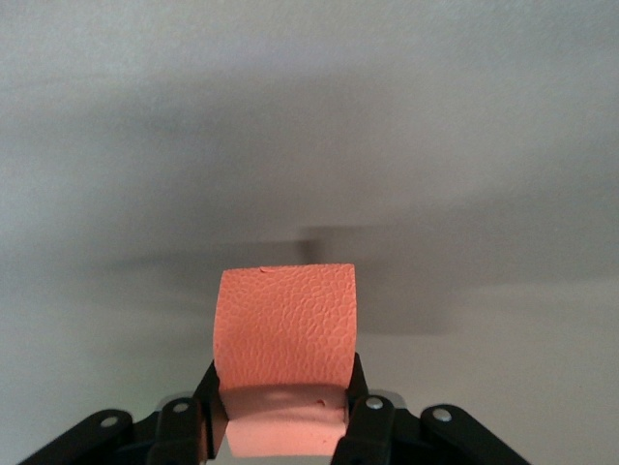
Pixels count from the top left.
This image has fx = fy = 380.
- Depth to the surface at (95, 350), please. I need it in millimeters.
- ~262 millimeters.
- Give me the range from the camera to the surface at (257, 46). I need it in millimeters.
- ~180 millimeters.
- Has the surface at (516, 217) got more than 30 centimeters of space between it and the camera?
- No.
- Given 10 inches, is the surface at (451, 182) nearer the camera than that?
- Yes.
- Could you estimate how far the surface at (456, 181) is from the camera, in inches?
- ~7.6 inches.
